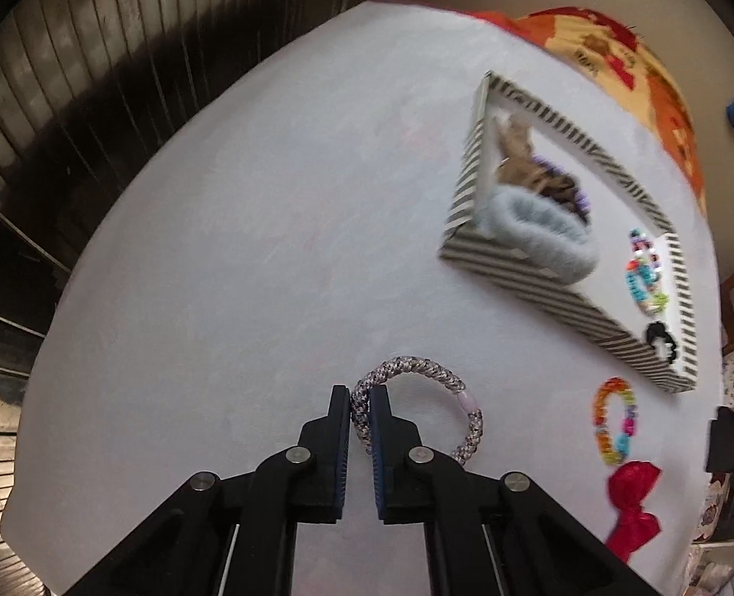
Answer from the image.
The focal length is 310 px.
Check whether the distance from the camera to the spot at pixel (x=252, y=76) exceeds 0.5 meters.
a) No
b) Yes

a) No

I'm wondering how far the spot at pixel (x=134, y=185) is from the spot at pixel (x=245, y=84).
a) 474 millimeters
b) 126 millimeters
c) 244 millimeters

b) 126 millimeters

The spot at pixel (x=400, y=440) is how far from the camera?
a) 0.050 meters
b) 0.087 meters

b) 0.087 meters

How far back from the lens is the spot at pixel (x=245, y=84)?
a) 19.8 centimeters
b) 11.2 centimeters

a) 19.8 centimeters

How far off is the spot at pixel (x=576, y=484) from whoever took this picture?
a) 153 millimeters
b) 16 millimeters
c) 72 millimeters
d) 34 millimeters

a) 153 millimeters

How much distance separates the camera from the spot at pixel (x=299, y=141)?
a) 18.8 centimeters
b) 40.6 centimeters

a) 18.8 centimeters

